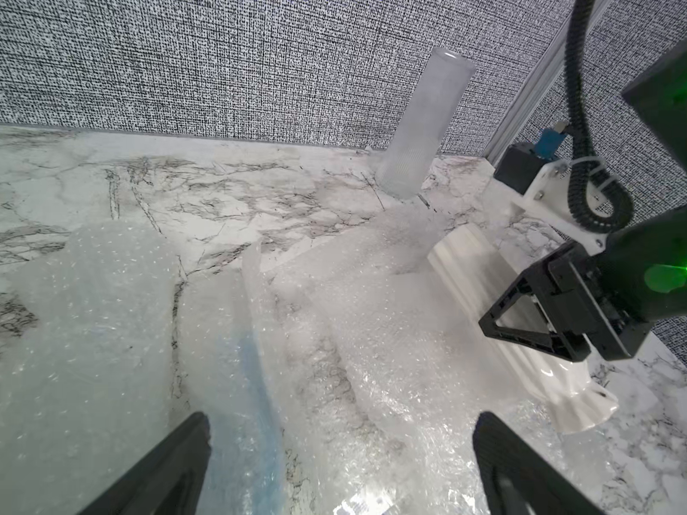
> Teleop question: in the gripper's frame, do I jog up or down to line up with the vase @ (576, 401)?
down
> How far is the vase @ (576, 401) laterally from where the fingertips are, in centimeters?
right: 18cm
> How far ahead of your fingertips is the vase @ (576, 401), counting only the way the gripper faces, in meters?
0.09m
